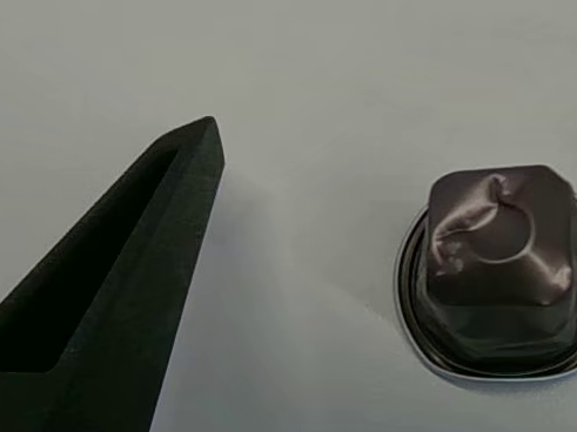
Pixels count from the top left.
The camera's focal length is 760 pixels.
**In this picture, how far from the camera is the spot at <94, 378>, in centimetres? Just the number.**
8.8

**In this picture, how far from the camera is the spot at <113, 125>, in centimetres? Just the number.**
15.3

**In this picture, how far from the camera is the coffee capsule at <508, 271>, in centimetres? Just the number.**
9.4

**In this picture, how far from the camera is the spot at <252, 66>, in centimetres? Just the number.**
15.0

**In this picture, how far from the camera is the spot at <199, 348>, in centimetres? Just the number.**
13.1

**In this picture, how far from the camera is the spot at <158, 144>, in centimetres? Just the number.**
12.0

